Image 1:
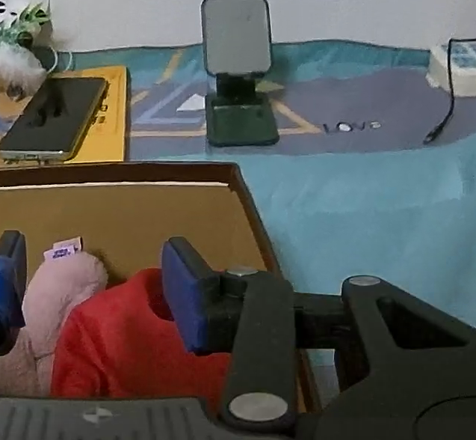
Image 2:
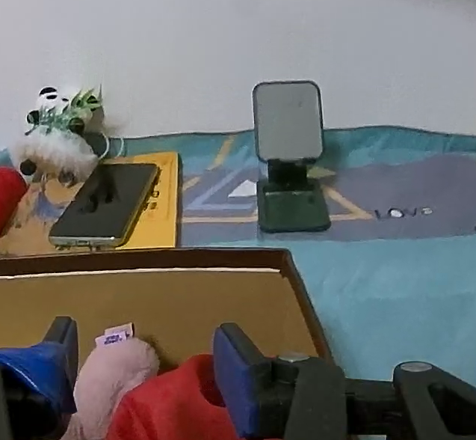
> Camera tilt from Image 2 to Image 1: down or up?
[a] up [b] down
b
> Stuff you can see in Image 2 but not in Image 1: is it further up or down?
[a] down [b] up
b
